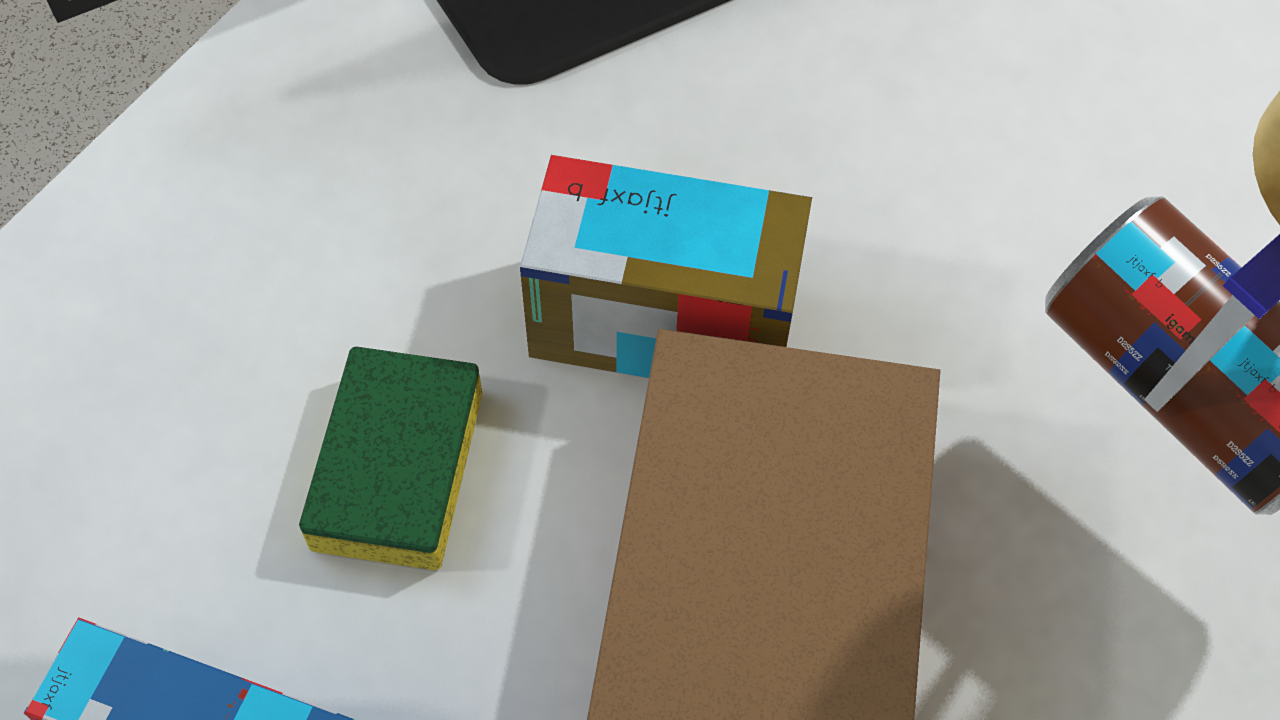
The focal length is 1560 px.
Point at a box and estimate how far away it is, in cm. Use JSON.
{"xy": [655, 263], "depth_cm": 68.8}
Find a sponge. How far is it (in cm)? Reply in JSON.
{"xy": [393, 458], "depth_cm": 69.9}
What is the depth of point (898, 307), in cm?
77.4
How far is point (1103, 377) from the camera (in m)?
0.755
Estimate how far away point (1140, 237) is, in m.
0.606
